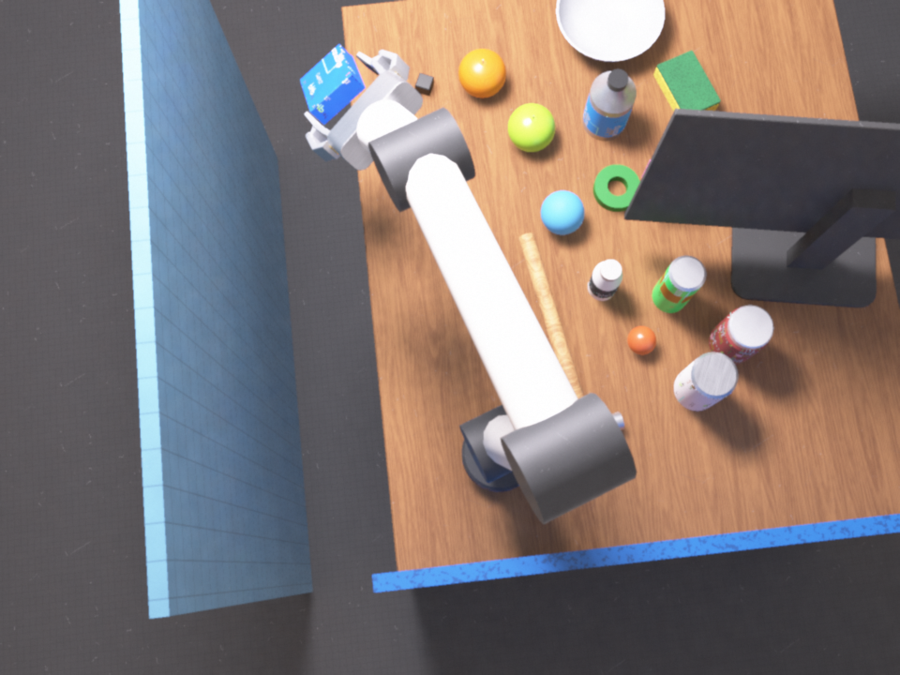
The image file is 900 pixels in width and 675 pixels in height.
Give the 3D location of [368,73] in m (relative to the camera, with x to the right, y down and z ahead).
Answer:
(-0.131, -0.426, 1.668)

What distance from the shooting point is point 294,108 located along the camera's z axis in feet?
7.583

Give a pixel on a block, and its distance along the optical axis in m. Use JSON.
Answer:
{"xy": [425, 84], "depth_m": 1.637}

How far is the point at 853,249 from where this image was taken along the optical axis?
1589 mm

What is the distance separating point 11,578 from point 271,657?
553 millimetres

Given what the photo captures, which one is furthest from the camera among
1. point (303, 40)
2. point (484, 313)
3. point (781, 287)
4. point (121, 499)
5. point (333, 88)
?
point (303, 40)

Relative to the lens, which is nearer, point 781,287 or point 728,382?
point 728,382

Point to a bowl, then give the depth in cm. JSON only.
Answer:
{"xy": [610, 26], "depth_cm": 167.9}

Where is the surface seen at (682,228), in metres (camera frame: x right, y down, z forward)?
(0.361, -0.170, 1.608)

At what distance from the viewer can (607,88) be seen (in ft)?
4.990

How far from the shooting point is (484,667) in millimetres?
2050

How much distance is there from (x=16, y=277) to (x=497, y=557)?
1318 mm

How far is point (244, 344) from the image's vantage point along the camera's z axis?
5.318 feet

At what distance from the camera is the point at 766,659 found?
2.050m

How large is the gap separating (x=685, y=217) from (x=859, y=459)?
17.50 inches

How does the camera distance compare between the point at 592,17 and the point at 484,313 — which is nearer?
the point at 484,313

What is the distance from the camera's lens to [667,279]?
1.472 meters

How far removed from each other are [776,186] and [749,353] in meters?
0.257

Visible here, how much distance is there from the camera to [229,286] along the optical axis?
155.0 cm
